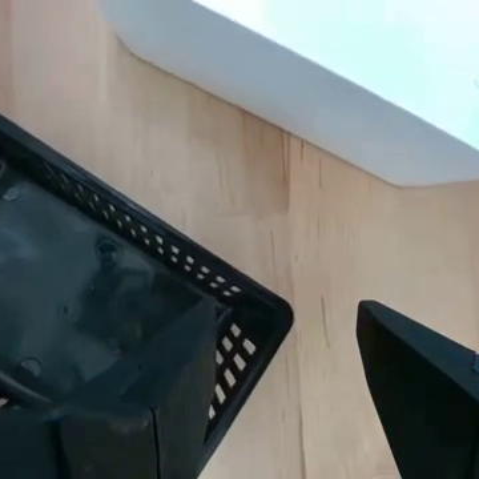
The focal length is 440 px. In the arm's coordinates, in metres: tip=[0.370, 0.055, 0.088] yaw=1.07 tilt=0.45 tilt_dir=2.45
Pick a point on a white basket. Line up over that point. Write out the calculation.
White basket: at (301, 53)
Where the gripper would land: (273, 306)
Offset right in the image ≈ 0.005 m
Offset up in the image ≈ 0.077 m
Image right, in the arm's axes = (cos(yaw), sin(yaw)) = (cos(1.07), sin(1.07)) = (0.480, 0.877)
Image up, in the arm's axes = (-sin(yaw), cos(yaw)) = (-0.877, 0.480)
Move = offset right * image right + offset up * image up = 0.005 * (0.480, 0.877) + 0.077 * (-0.877, 0.480) = (-0.065, 0.041) m
Target = tip + move = (0.370, 0.055) + (-0.065, 0.041) = (0.305, 0.096) m
Length of the move = sqrt((-0.065)^2 + 0.041^2) = 0.077 m
Lined up before the move (within 0.02 m)? 0.077 >= 0.02, so no
